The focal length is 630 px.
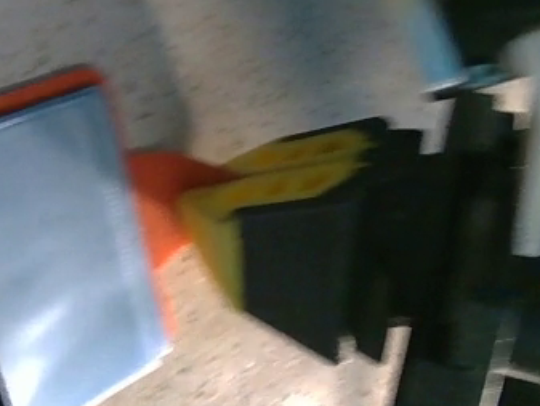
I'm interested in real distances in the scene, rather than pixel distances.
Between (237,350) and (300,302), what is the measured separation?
0.266ft

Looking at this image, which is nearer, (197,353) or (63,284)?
(63,284)

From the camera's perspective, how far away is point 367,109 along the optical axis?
0.274 meters

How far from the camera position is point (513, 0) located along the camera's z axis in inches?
4.67

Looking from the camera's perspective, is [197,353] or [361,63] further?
[361,63]

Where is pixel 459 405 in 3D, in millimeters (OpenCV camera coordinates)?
(43, 46, 145)

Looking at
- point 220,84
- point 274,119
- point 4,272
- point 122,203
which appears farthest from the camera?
point 274,119

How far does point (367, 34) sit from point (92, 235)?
14.6 cm

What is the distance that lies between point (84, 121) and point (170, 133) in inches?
1.34

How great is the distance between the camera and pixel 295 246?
0.555 feet

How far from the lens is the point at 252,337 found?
0.254 metres

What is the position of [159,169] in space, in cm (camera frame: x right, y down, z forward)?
(-3.5, -1.1, 19.9)

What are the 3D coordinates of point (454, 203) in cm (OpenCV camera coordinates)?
(4.7, 0.0, 16.1)

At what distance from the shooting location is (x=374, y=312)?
6.98 inches

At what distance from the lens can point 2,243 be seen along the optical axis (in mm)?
165

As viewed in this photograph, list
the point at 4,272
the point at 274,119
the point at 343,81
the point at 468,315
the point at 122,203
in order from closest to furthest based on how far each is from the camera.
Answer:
the point at 468,315
the point at 4,272
the point at 122,203
the point at 274,119
the point at 343,81

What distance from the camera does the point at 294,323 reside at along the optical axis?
0.184 m

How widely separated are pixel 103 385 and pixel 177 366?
34mm

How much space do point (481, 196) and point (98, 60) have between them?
11.2cm

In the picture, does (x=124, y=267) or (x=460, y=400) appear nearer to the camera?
(x=460, y=400)

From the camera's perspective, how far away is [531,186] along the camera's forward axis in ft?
0.458

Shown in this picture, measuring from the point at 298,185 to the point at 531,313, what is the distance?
67 mm

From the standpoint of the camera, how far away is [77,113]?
6.85 inches
